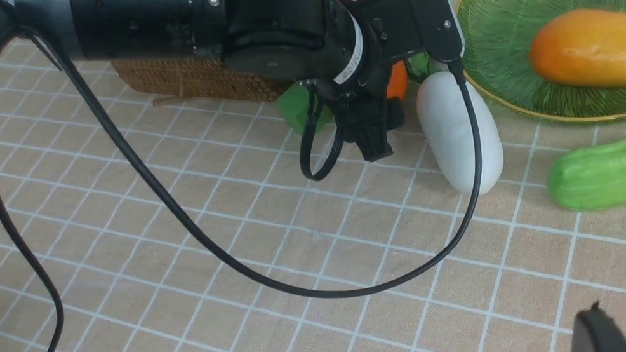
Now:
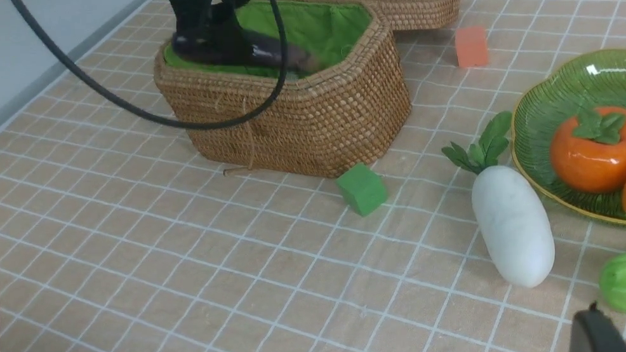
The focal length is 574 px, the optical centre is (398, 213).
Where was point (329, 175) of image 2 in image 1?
[268, 97]
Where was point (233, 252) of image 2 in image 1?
[175, 187]
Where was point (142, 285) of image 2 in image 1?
[83, 230]
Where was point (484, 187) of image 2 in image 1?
[428, 96]
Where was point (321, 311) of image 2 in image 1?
[272, 239]
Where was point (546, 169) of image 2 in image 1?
[491, 73]
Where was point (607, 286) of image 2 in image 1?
[555, 185]
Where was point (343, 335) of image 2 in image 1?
[296, 261]
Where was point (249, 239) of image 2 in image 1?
[190, 173]
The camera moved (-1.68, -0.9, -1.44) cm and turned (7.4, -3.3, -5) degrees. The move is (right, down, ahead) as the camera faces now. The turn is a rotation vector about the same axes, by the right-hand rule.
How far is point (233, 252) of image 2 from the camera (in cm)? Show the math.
In image 1: (175, 187)
Lens distortion: small
Corrected for the turn = (175, 187) rotated by (-7.4, 3.3, 5) degrees = (212, 243)
Parallax in x = 212 − 233 = -21 px
Pixels from centre = 212 − 398 = -186 px
Depth = (focal length × move right − pixels from centre × move ahead) ÷ parallax = (574 × (-1.68) − (-186) × (-1.44)) ÷ (-21) = (-964.32 − 267.84) ÷ (-21) = -1232.16 ÷ (-21) = 58.7 cm
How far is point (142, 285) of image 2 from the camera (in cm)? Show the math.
In image 1: (83, 230)
Lens distortion: small
Corrected for the turn = (83, 230) rotated by (-7.4, 3.3, 5) degrees = (119, 277)
Parallax in x = 119 − 142 = -23 px
Pixels from centre = 119 − 398 = -279 px
Depth = (focal length × move right − pixels from centre × move ahead) ÷ parallax = (574 × (-1.68) − (-279) × (-1.44)) ÷ (-23) = (-964.32 − 401.76) ÷ (-23) = -1366.08 ÷ (-23) = 59.4 cm
